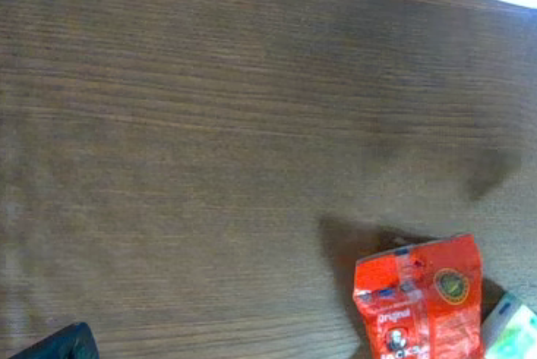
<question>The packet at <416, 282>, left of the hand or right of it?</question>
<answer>right</answer>
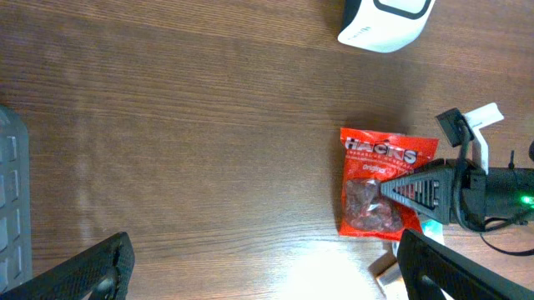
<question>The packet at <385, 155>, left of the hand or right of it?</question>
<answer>right</answer>
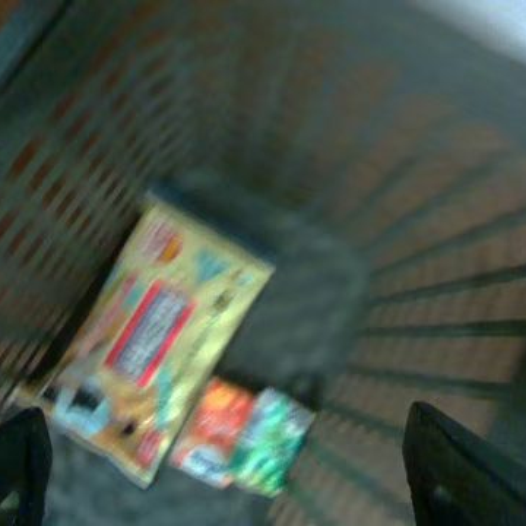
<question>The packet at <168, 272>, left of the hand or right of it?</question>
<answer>left</answer>
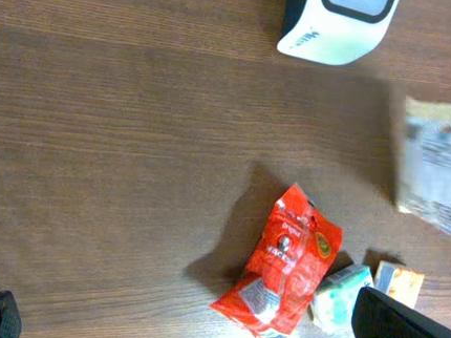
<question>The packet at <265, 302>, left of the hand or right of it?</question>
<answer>right</answer>
